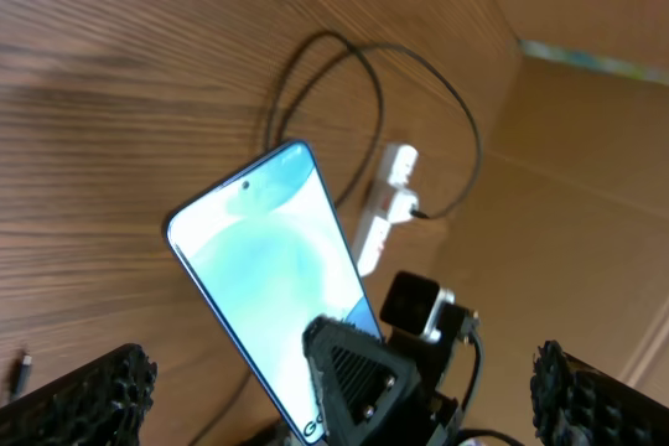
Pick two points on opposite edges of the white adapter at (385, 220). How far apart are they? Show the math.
Real span ~ 20.6 cm
Opposite edges: (368, 274), (410, 147)
Span in pixels = sqrt((410 - 368)**2 + (274 - 147)**2) = 134 px
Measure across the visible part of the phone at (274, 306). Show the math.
Real span ~ 7.2 cm
Opposite edges: (230, 335), (349, 257)
Span in pixels = sqrt((349 - 230)**2 + (335 - 257)**2) = 142 px
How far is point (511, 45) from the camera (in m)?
0.76
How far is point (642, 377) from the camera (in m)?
0.74
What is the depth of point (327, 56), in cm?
40.4
